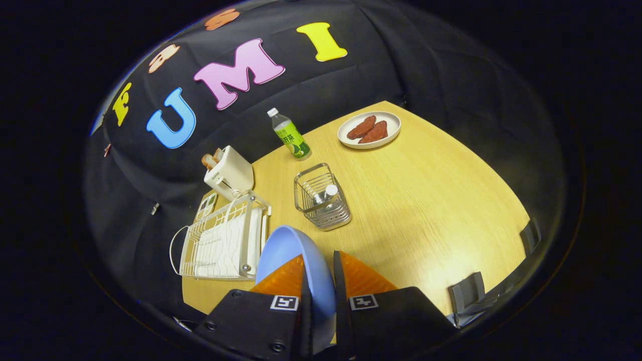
Tell me the distance from the viewpoint to point (208, 152). No need to be exact.
66 cm

Please report the distance between the lens and point (314, 78). No need to be exact.
57 cm

What's the front-to-back distance from point (445, 161) to point (359, 160), relative to the camera? No need to be exact.
14 cm

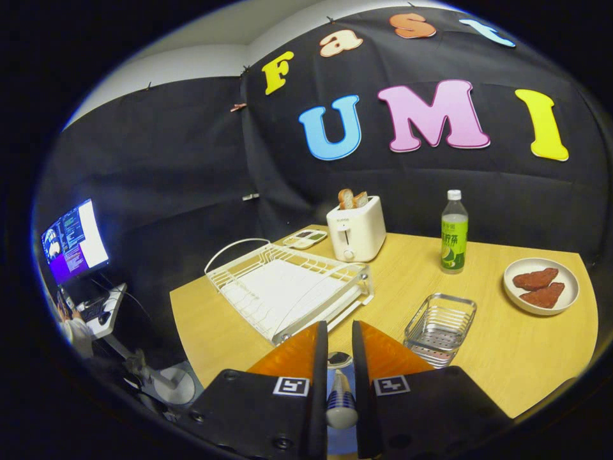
Tell me the distance from the viewpoint to point (500, 188). No need to be exact.
42 cm

Please report the distance between the lens and point (235, 300). No need to be exact.
51 cm

What's the front-to-back distance from point (435, 244) to point (269, 183), relative to the camera? No need to be exact.
63 cm

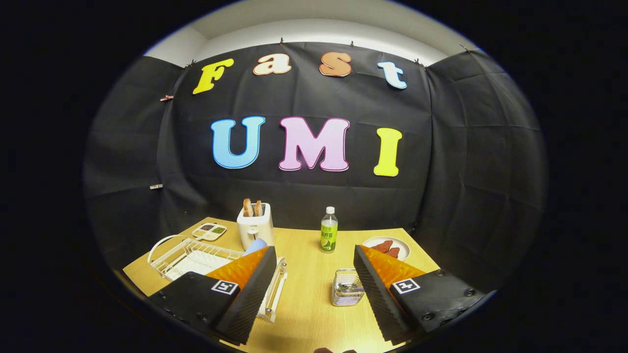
Tell me the distance from the viewpoint to point (261, 193). No need to be exact.
79 cm

Please report the distance between the lens and point (320, 110). No need to be exact.
74 cm

